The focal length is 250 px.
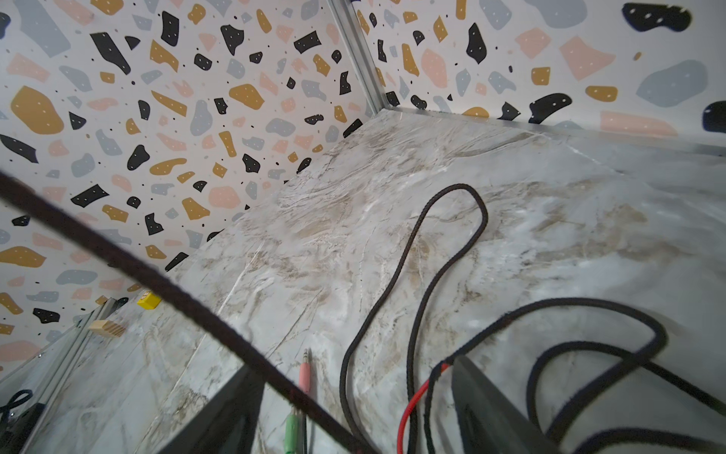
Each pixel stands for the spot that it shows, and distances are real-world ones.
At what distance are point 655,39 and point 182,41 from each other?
623mm

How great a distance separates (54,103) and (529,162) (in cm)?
70.4

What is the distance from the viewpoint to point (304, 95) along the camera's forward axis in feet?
1.821

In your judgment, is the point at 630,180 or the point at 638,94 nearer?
the point at 630,180

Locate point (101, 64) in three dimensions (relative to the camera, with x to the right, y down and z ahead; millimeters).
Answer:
(-425, -249, 423)

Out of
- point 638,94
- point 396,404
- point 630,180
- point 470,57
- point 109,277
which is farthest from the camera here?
point 109,277

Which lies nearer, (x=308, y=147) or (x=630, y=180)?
(x=630, y=180)

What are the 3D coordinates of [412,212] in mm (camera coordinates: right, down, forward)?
(62, -13, 287)

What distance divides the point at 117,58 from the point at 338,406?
0.600 metres

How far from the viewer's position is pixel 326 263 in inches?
11.63

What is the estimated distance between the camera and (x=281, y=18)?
49.0 centimetres

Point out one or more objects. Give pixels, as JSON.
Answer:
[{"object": "black cable", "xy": [589, 302]}]

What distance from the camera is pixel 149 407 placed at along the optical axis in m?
0.269

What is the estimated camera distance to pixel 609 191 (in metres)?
0.198

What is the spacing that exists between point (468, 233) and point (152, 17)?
0.587 m

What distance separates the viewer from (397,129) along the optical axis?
1.496ft

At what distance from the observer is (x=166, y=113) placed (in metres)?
0.478

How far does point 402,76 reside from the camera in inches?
19.69
